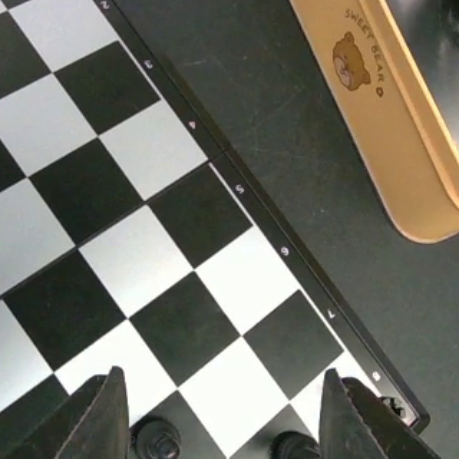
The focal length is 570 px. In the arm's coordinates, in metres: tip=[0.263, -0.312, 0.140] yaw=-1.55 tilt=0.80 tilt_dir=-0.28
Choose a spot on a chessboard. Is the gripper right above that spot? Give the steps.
Chessboard: at (9, 211)
Going straight down, the gripper lands at: (134, 394)
Offset right in the image: about -0.050 m
Offset up in the image: about 0.063 m
Image right, in the arm's axes = (cos(yaw), sin(yaw)) = (cos(-1.55), sin(-1.55)) = (0.021, -1.000)
Image up, in the arm's axes = (-sin(yaw), cos(yaw)) = (1.000, 0.021)
Move = offset right * image right + offset up * image up = -0.050 * (0.021, -1.000) + 0.063 * (1.000, 0.021) = (0.062, 0.051) m
Target = tip + move = (0.263, -0.312) + (0.062, 0.051) = (0.325, -0.261) m
Distance to move = sqrt(0.062^2 + 0.051^2) = 0.080 m
Lined up (within 0.02 m)? 0.080 >= 0.02, so no
